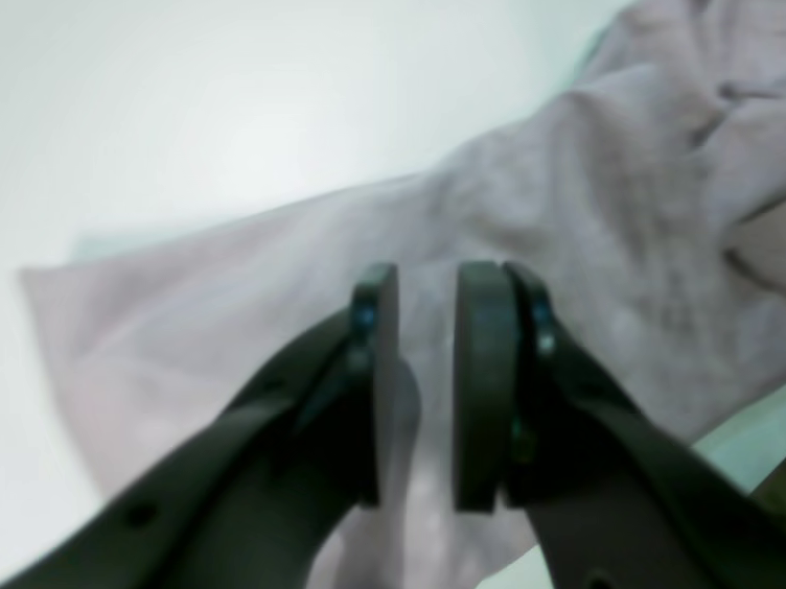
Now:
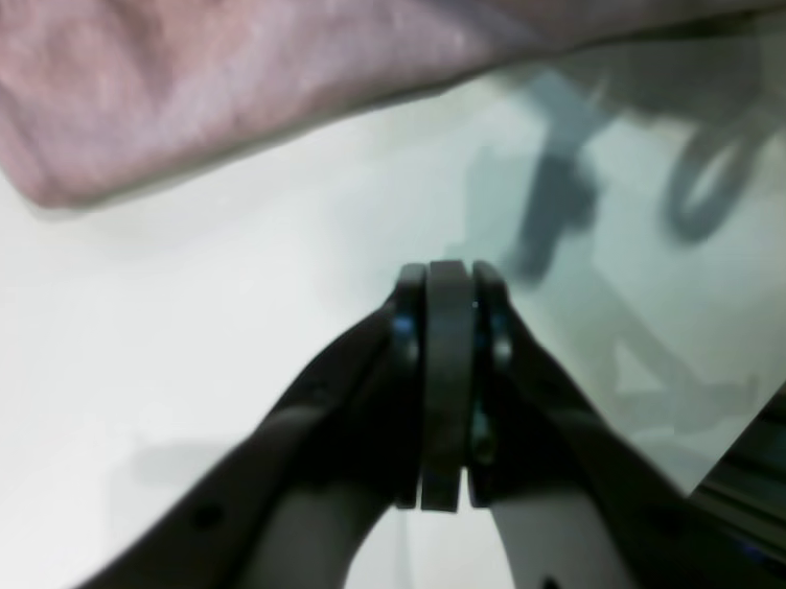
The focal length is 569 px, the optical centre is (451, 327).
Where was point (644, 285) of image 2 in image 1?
hidden
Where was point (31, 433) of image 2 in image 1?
[73, 471]
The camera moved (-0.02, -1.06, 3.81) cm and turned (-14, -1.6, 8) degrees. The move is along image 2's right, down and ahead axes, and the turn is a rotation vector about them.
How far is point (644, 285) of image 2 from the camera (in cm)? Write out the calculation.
In image 1: hidden, so can't triangulate
Depth by eye: about 19.5 cm
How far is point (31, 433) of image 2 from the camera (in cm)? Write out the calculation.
In image 1: (73, 471)
Lens distortion: small
With the camera's turn undone = (73, 471) rotated by (14, 1.6, -8) degrees = (123, 375)
Shift in x = 123 - 31 = 92 px
Pixels from centre = 123 - 451 = -328 px
Depth = (focal length * move right - pixels from centre * move ahead) / shift = (569 * (-0.02) - (-328) * 3.81) / 92 = (-11.38 - (-1249.68)) / 92 = 1238.3 / 92 = 13.5 cm
